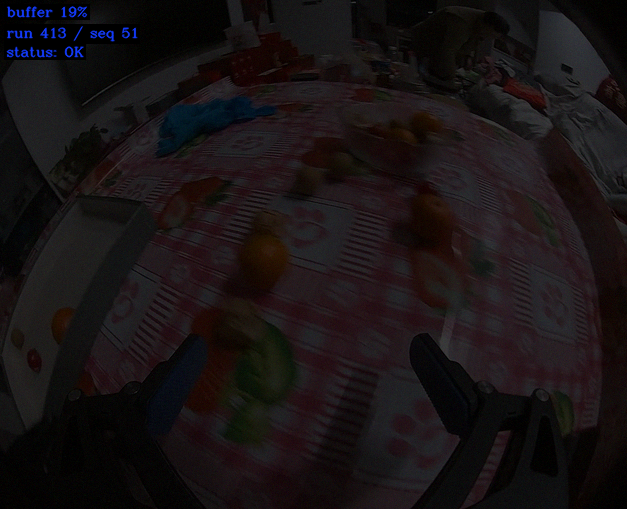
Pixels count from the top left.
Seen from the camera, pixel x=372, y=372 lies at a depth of 13.1 centimetres.
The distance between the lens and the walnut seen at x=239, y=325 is 13.0 centimetres.
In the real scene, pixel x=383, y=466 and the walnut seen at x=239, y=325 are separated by 12.0 centimetres, point to point.
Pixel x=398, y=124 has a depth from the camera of 23.7 centimetres.
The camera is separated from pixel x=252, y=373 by 13.6 centimetres.
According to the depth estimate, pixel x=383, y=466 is 9.8 centimetres from the camera.
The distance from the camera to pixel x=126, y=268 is 18.2 centimetres.
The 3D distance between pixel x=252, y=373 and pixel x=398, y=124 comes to 29.5 centimetres.
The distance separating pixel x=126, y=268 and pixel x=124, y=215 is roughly 7.7 centimetres.
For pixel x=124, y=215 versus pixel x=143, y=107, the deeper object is pixel x=143, y=107.
